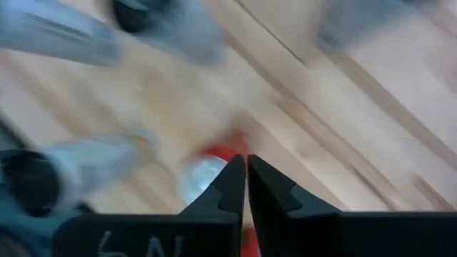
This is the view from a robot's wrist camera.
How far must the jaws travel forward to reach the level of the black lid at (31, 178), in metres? 0.060 metres.
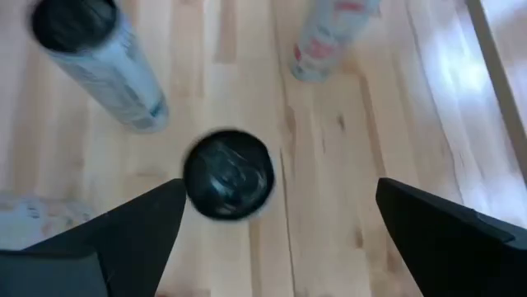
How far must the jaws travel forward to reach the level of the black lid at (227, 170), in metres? 0.048 metres.
